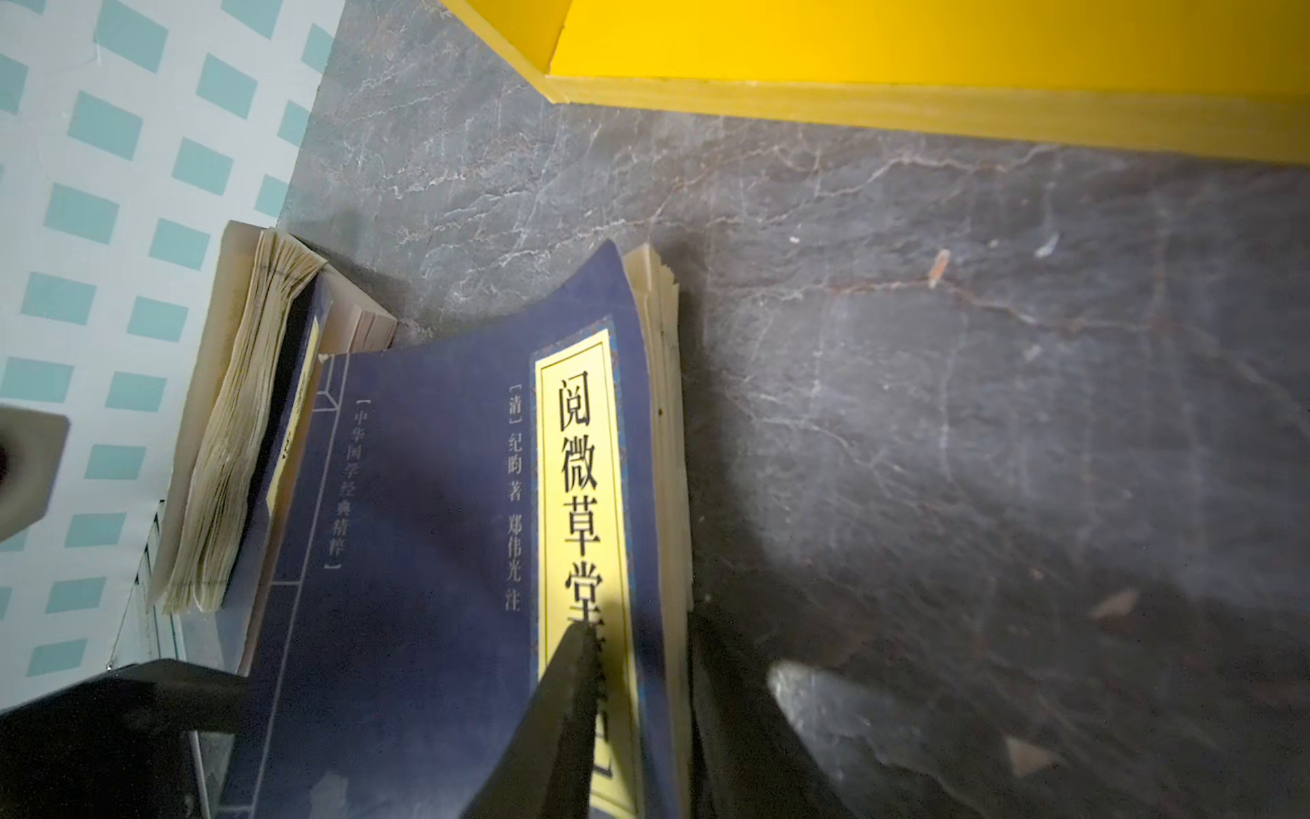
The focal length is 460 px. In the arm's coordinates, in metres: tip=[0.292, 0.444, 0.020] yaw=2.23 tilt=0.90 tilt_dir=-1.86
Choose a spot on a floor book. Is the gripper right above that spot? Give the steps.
Floor book: at (488, 510)
Where the gripper would land: (638, 653)
Gap right in the picture ≈ -0.049 m
Gap up in the picture ≈ 0.027 m
Picture right, in the arm's axes = (cos(yaw), sin(yaw)) = (cos(2.23), sin(2.23)) = (-0.612, 0.790)
Picture up, in the arm's axes = (-sin(yaw), cos(yaw)) = (-0.790, -0.612)
Move = gap right · picture right + gap up · picture up = -0.049 · (-0.612, 0.790) + 0.027 · (-0.790, -0.612) = (0.009, -0.055) m
New position = tip + move = (0.292, 0.444) + (0.009, -0.055) = (0.301, 0.389) m
Distance to move = √(0.009² + (-0.055)²) = 0.056 m
Lined up (within 0.02 m)? 0.056 ≥ 0.02, so no
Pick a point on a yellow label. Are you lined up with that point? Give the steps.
Yellow label: at (288, 433)
Where the gripper would land: (638, 653)
Gap right in the picture ≈ -0.206 m
Gap up in the picture ≈ 0.059 m
Picture right, in the arm's axes = (cos(yaw), sin(yaw)) = (cos(2.23), sin(2.23)) = (-0.612, 0.790)
Picture up, in the arm's axes = (-sin(yaw), cos(yaw)) = (-0.790, -0.612)
Move = gap right · picture right + gap up · picture up = -0.206 · (-0.612, 0.790) + 0.059 · (-0.790, -0.612) = (0.079, -0.199) m
New position = tip + move = (0.292, 0.444) + (0.079, -0.199) = (0.371, 0.245) m
Distance to move = √(0.079² + (-0.199)²) = 0.214 m
Lined up (within 0.02 m)? 0.214 ≥ 0.02, so no
